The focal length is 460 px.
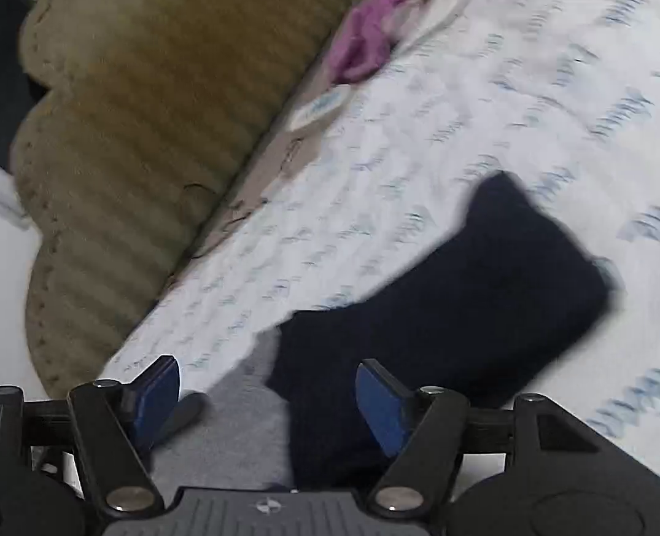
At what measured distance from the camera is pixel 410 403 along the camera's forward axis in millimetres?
100

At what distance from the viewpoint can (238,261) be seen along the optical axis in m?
0.60

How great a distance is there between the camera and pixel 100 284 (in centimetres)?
101.3

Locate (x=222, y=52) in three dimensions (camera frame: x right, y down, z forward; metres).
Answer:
(-0.282, -0.592, 1.130)

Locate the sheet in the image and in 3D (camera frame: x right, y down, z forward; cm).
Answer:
[579,92], at (15.8, -10.7, 24.0)

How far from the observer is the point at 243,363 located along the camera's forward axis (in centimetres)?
41.5

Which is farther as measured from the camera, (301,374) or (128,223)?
(128,223)

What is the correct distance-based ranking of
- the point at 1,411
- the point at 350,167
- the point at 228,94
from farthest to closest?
the point at 228,94, the point at 350,167, the point at 1,411

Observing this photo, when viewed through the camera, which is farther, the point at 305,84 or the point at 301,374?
the point at 305,84

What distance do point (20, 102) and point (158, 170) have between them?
0.46m

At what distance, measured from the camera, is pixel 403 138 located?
1.363ft

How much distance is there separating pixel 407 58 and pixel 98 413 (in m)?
0.54

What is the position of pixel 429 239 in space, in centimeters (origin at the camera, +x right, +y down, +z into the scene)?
(6.8, -1.9, 30.5)

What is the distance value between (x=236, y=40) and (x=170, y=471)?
1.13 m

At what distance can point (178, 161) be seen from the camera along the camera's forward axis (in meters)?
1.09

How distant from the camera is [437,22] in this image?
1.626ft

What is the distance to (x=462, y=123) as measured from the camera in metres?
0.35

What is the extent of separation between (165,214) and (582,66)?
1.02 meters

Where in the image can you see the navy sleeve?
(456, 301)

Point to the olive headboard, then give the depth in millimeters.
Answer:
(174,105), 1078 millimeters
